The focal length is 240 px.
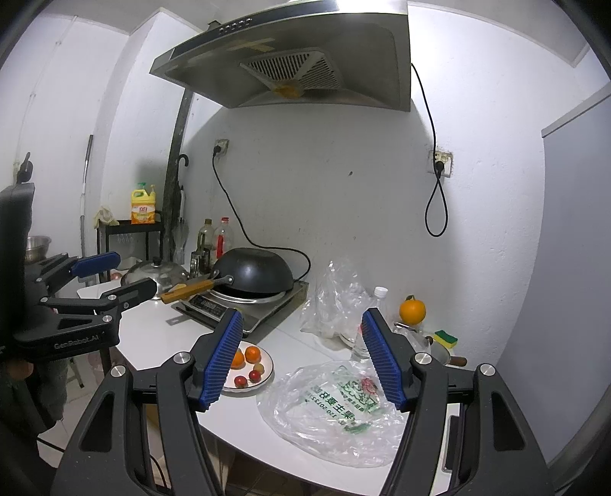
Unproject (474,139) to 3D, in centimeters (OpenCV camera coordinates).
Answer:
(65.0, -41.6, 63.3)

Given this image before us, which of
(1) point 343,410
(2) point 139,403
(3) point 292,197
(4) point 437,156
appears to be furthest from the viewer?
(3) point 292,197

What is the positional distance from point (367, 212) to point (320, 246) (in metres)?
0.230

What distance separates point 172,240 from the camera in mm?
1200

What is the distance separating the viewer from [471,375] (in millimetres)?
69

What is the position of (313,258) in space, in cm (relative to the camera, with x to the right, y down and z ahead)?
(4.9, 3.7, 94.9)

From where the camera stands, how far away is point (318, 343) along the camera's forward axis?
66.4cm

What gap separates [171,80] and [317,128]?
67.1cm

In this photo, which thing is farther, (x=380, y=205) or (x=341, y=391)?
(x=380, y=205)

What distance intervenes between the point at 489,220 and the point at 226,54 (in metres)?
1.099

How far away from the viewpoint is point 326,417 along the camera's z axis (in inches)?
15.00

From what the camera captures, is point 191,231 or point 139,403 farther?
point 191,231

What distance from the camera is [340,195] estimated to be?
2.874 feet

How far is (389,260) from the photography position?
32.64 inches

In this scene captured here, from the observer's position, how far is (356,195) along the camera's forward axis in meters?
0.853

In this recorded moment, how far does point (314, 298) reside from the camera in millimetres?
680

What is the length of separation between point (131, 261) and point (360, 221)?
1271 millimetres

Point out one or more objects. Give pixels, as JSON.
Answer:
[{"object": "crumpled clear plastic bag", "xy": [328, 416]}]
